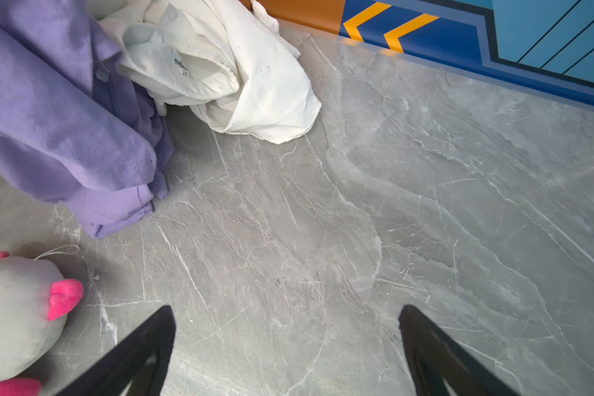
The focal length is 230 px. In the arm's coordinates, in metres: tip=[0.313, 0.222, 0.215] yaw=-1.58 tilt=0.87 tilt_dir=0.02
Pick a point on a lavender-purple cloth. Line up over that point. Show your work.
Lavender-purple cloth: pixel (75, 132)
Where the gripper would land: (289, 299)
Offset right in the image ≈ -0.169 m
Offset up in the image ≈ 0.119 m
Image right, in the arm's axes = (cos(yaw), sin(yaw)) = (cos(-1.58), sin(-1.58)) = (-0.009, -1.000)
Image up, in the arm's axes = (-sin(yaw), cos(yaw)) = (1.000, -0.009)
Move = offset right · image right + offset up · image up = -0.169 · (-0.009, -1.000) + 0.119 · (1.000, -0.009) = (0.121, 0.168) m
Goal = tip + move = (0.313, 0.222) + (0.121, 0.168) = (0.434, 0.390) m
Distance to move = √(0.121² + 0.168²) = 0.207 m
Lined up before moving (within 0.02 m)? 0.207 ≥ 0.02, so no
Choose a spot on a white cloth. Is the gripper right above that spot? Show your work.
White cloth: pixel (210, 57)
Where the gripper would land: (289, 299)
Offset right in the image ≈ -0.103 m
Offset up in the image ≈ 0.277 m
Image right, in the arm's axes = (cos(yaw), sin(yaw)) = (cos(-1.58), sin(-1.58)) = (-0.009, -1.000)
Image up, in the arm's axes = (-sin(yaw), cos(yaw)) = (1.000, -0.009)
Move = offset right · image right + offset up · image up = -0.103 · (-0.009, -1.000) + 0.277 · (1.000, -0.009) = (0.278, 0.101) m
Goal = tip + move = (0.313, 0.222) + (0.278, 0.101) = (0.591, 0.323) m
Distance to move = √(0.278² + 0.101²) = 0.296 m
Lined up (within 0.02 m)? 0.296 ≥ 0.02, so no
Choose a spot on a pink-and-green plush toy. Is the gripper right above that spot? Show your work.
Pink-and-green plush toy: pixel (23, 298)
Where the gripper would land: (289, 299)
Offset right in the image ≈ -0.269 m
Offset up in the image ≈ 0.003 m
Image right, in the arm's axes = (cos(yaw), sin(yaw)) = (cos(-1.58), sin(-1.58)) = (-0.009, -1.000)
Image up, in the arm's axes = (-sin(yaw), cos(yaw)) = (1.000, -0.009)
Move = offset right · image right + offset up · image up = -0.269 · (-0.009, -1.000) + 0.003 · (1.000, -0.009) = (0.005, 0.269) m
Goal = tip + move = (0.313, 0.222) + (0.005, 0.269) = (0.318, 0.491) m
Distance to move = √(0.005² + 0.269²) = 0.269 m
Lined up (within 0.02 m)? 0.269 ≥ 0.02, so no
